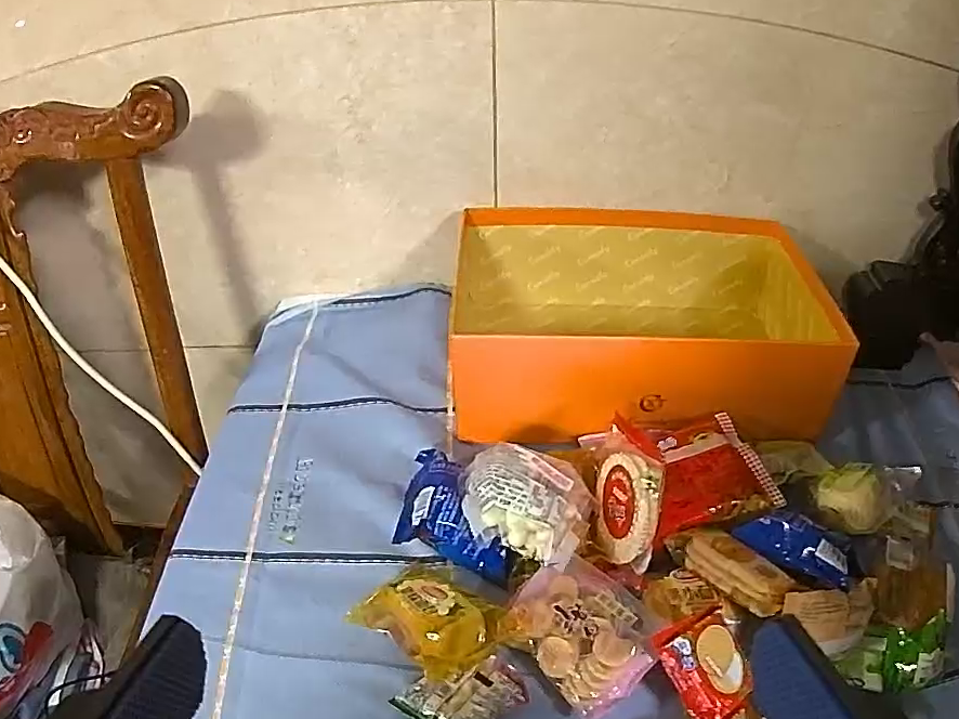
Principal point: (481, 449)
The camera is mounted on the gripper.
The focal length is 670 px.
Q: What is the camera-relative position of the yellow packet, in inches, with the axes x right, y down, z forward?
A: (-1.3, 4.3, 16.2)
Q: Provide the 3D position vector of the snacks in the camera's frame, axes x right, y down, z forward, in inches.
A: (4.2, 3.8, 17.2)
